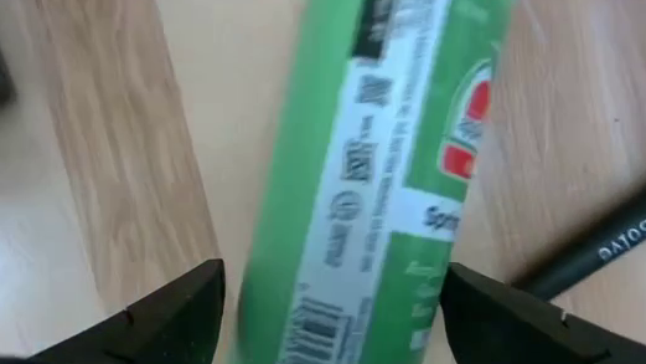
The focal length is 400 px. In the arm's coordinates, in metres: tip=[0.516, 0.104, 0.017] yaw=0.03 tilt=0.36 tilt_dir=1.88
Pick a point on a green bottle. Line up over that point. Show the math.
Green bottle: at (380, 138)
Going straight down, the gripper lands at: (331, 277)
Offset right in the picture ~ 0.010 m
Offset up in the picture ~ 0.034 m
Picture right, in the arm's axes = (cos(yaw), sin(yaw)) = (cos(0.03), sin(0.03)) = (1.000, 0.030)
Picture up, in the arm's axes = (-sin(yaw), cos(yaw)) = (-0.030, 1.000)
Move = offset right * picture right + offset up * picture up = 0.010 * (1.000, 0.030) + 0.034 * (-0.030, 1.000) = (0.009, 0.034) m
Target = tip + move = (0.516, 0.104) + (0.009, 0.034) = (0.525, 0.138) m
Length of the move = sqrt(0.009**2 + 0.034**2) = 0.035 m
Lined up to begin with (within 0.02 m)? 0.035 >= 0.02, so no
